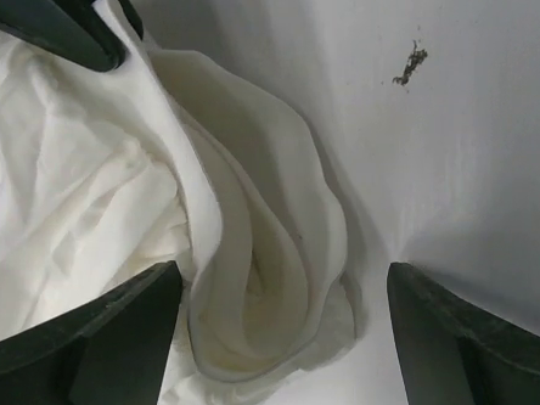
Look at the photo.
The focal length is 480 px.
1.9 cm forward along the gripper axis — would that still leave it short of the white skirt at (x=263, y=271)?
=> No
